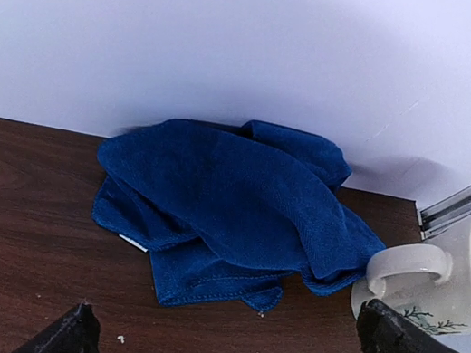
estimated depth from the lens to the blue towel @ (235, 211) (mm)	200
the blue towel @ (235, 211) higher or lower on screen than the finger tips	higher
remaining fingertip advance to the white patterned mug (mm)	47
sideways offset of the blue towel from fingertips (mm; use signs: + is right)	5
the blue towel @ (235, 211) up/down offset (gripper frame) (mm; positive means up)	-24
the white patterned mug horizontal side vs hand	right
